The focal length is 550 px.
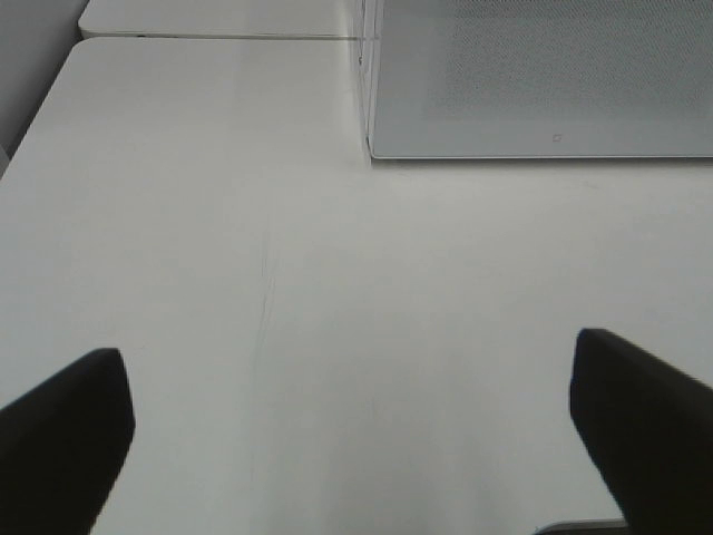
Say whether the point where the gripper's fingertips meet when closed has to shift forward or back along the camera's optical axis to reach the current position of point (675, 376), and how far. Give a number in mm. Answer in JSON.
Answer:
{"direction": "back", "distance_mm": 27}

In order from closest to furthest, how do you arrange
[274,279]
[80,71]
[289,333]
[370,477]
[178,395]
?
[370,477] → [178,395] → [289,333] → [274,279] → [80,71]

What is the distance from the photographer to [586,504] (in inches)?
13.28

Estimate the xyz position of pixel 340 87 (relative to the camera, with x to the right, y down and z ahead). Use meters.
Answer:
(-0.016, -0.175, 0.618)

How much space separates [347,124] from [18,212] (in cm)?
31.3

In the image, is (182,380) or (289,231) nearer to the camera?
(182,380)

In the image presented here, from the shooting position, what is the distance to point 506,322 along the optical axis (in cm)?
42.0

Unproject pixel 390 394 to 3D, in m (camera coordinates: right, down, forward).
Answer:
(0.025, 0.104, 0.379)

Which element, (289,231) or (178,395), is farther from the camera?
(289,231)

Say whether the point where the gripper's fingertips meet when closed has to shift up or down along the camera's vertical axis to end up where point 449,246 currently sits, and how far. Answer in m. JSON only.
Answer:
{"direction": "up", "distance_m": 0.029}

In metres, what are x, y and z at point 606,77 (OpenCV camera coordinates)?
(0.212, -0.140, 0.467)

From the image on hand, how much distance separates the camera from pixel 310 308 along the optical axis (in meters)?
0.422

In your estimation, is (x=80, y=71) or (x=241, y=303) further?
(x=80, y=71)

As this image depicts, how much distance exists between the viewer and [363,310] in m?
0.423

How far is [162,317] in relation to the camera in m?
0.412

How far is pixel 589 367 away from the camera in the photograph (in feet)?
0.372

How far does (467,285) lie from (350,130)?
218 mm

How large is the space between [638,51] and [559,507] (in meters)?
0.352

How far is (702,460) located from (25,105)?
66.2cm

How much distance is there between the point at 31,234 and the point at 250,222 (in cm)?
17.8

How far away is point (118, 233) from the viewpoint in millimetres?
465

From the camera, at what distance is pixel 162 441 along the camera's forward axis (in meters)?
0.351

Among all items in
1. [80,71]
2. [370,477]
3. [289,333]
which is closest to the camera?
[370,477]

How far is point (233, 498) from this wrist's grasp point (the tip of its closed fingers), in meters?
0.252

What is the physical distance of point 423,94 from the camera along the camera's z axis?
0.467 metres

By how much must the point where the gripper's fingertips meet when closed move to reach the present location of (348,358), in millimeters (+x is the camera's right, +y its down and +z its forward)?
(-4, 51, 274)

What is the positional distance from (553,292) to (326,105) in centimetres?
30.8
